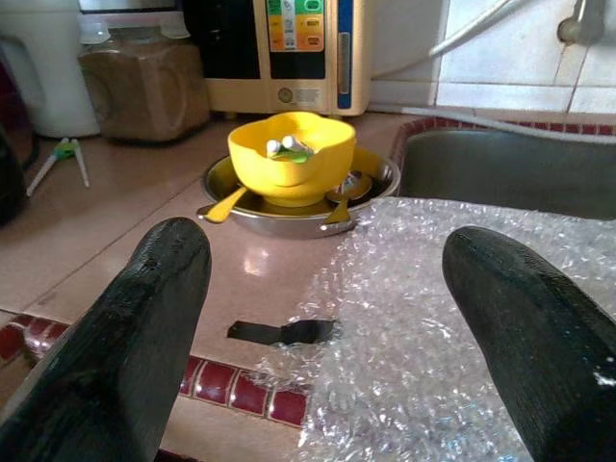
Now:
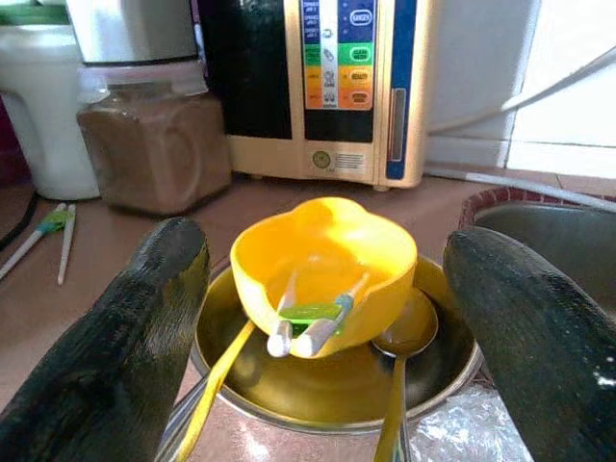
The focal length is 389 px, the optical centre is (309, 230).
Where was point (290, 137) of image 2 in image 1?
[258, 77]
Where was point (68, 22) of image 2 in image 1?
out of view
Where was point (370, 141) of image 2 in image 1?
[323, 77]
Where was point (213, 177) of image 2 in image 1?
[195, 112]
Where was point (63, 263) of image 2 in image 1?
[82, 175]
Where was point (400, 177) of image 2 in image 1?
[348, 107]
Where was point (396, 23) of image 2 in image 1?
out of view
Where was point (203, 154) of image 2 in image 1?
[187, 91]
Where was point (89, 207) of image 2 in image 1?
[89, 142]
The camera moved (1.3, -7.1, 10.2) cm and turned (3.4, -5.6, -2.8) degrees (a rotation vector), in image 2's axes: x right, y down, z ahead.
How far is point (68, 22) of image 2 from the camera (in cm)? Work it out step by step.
Match in image 1: out of view, so can't triangulate
Depth by eye ~ 37.1 cm
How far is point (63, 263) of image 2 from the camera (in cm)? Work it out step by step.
Match in image 1: (82, 175)
Lens distortion: small
Without the rotation = (82, 175) rotated by (-3.4, 5.6, 2.8) degrees = (134, 191)
Shift in y = 191 - 263 = -72 px
Pixels from centre = 191 - 230 = -39 px
Depth = (focal length * move down - pixels from centre * move ahead) / shift = (389 * (-7.1) - (-39) * 10.2) / (-72) = (-2761.9 - (-397.8)) / (-72) = -2364.1 / (-72) = 32.8 cm
